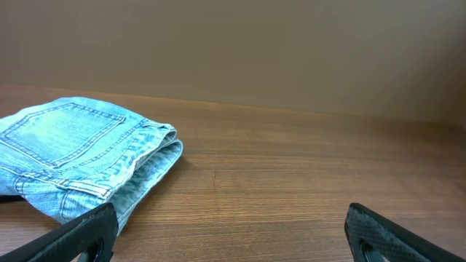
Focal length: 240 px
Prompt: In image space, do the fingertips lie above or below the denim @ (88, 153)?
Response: below

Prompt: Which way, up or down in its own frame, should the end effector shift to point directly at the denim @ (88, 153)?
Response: down

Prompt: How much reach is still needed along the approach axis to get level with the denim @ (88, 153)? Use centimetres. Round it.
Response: 20 centimetres

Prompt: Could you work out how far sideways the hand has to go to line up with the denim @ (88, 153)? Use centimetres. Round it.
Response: 19 centimetres to the left

